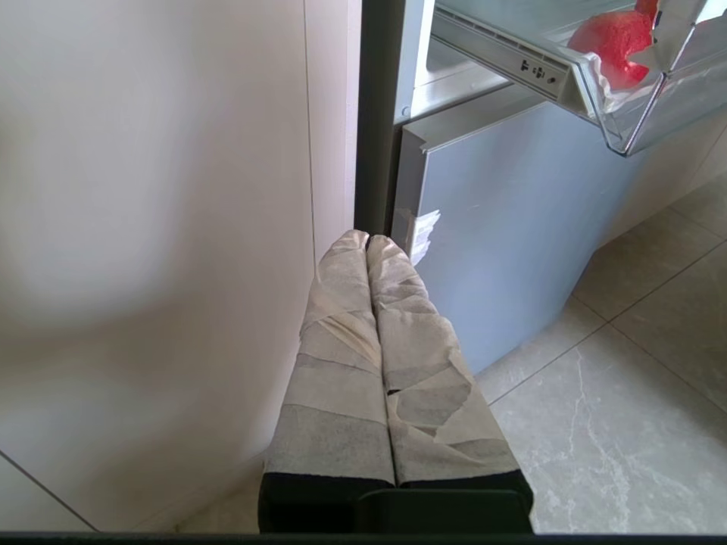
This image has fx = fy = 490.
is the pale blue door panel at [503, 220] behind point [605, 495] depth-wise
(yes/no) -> No
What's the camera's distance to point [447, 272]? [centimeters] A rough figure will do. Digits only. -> 76
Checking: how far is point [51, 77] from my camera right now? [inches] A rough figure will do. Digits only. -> 13
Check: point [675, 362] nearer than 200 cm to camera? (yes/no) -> Yes
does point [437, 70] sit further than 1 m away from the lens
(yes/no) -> No
